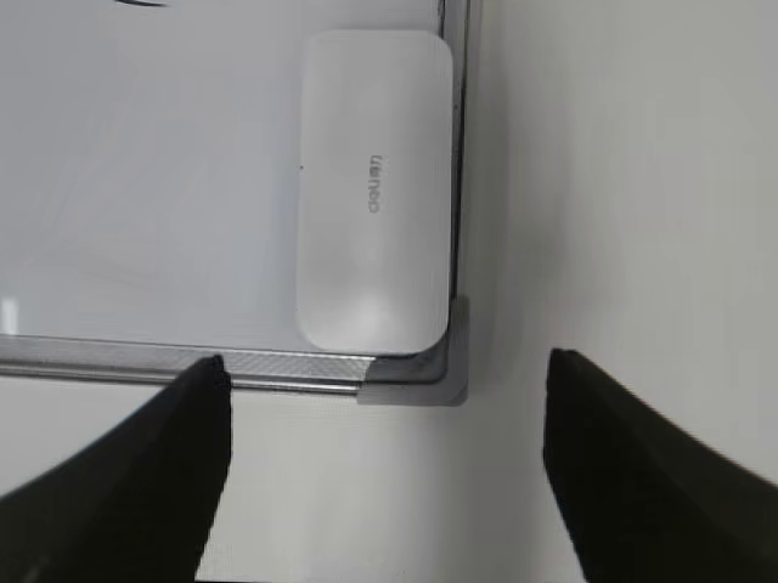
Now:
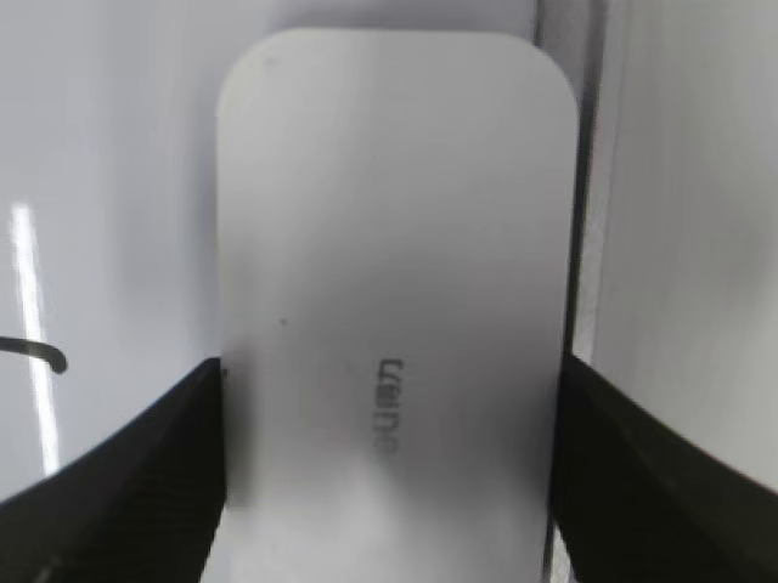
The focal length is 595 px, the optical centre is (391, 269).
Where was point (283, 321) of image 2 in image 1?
out of view
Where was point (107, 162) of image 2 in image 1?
out of view
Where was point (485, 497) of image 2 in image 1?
out of view
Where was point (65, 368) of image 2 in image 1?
out of view
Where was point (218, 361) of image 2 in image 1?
on the gripper
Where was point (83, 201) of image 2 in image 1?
out of view
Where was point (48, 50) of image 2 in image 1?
out of view
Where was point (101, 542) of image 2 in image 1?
on the gripper
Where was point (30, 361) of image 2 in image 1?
out of view
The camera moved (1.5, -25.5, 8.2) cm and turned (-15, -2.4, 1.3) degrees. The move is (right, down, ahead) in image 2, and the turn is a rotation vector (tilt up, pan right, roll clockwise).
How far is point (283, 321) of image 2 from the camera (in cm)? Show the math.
Match in image 1: out of view, so can't triangulate
Depth ≈ 10.7 cm
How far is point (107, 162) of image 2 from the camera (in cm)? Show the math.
Match in image 1: out of view, so can't triangulate
Depth ≈ 13.9 cm
